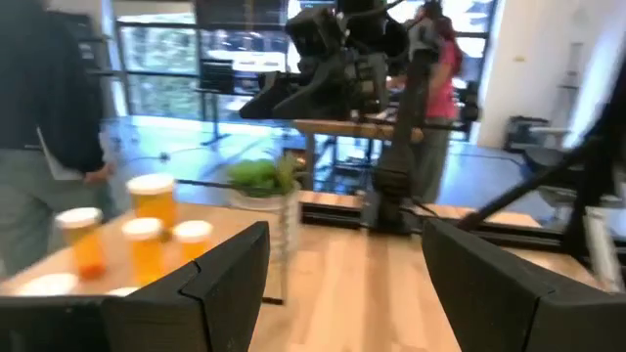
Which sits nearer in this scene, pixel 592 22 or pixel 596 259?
pixel 596 259

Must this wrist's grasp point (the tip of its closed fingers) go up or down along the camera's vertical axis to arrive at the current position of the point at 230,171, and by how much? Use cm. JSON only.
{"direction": "up", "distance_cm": 3.2}

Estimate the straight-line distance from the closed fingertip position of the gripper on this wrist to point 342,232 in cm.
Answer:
58.4

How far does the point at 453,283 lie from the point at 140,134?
473.5 centimetres

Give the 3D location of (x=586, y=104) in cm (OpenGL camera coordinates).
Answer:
(301.0, 83.5, -349.2)

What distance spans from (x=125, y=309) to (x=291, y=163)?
0.535m

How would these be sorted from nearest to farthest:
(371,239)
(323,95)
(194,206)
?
(323,95) < (194,206) < (371,239)

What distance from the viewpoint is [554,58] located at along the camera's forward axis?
371.1 cm

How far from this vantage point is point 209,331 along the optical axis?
62mm

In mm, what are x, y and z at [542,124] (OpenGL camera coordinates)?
(2862, 688, -3970)

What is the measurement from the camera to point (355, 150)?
299.1 cm

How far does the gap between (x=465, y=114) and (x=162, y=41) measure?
377.8 centimetres

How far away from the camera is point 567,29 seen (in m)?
3.610

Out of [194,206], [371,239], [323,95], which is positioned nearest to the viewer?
[323,95]

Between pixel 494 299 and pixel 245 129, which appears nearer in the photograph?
pixel 494 299

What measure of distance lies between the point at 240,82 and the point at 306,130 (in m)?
2.349

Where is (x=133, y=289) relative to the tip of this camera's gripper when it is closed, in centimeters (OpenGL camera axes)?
(-16.7, -7.6, -16.1)

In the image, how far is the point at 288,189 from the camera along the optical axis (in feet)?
1.831

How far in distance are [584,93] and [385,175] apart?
4.238 metres

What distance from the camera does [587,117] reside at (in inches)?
135.64

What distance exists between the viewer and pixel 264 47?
3796mm

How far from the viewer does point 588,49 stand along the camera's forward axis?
11.887 feet

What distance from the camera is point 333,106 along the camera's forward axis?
324 mm

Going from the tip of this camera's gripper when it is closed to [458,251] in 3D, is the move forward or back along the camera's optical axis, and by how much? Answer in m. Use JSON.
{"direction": "back", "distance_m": 0.027}

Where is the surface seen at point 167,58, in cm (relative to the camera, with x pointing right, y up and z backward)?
(-189.1, 153.9, -400.5)

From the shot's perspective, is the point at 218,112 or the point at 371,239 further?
the point at 218,112

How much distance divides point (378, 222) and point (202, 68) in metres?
3.858
